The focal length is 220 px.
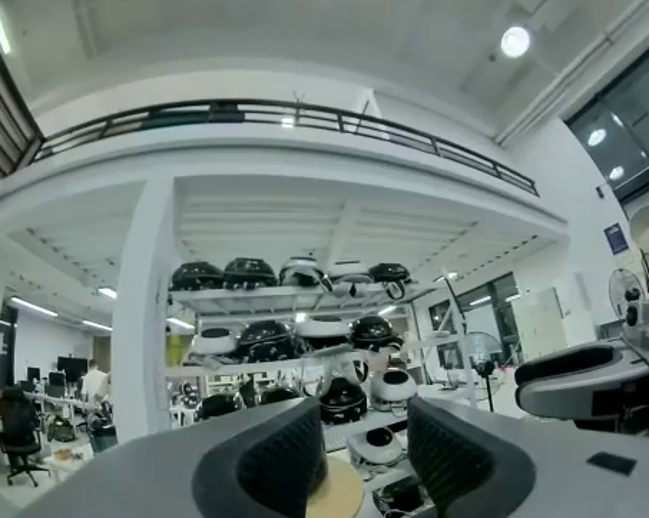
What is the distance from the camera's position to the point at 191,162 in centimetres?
143.7

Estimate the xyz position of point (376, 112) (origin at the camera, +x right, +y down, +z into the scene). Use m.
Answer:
(0.661, -2.140, 2.837)

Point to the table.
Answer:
(334, 495)

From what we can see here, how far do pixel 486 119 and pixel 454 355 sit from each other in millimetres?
5863

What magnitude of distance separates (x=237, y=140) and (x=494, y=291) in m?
5.622

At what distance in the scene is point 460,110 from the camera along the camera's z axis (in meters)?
3.207

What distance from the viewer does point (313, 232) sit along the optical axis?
2.638 metres

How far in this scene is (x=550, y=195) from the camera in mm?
2666

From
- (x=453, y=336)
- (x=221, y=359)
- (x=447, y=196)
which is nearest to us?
(x=221, y=359)

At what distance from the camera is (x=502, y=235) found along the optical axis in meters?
2.950

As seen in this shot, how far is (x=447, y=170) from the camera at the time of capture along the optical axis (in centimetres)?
182.3

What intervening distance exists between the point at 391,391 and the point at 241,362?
92.0 cm

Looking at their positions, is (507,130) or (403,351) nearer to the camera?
(403,351)

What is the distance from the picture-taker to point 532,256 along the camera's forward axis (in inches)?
121.97

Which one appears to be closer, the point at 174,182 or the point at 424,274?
the point at 174,182

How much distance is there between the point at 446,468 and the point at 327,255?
296.4 centimetres

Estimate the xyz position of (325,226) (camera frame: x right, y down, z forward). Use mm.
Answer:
(13, -378, 2566)

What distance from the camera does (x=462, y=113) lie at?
127.67 inches
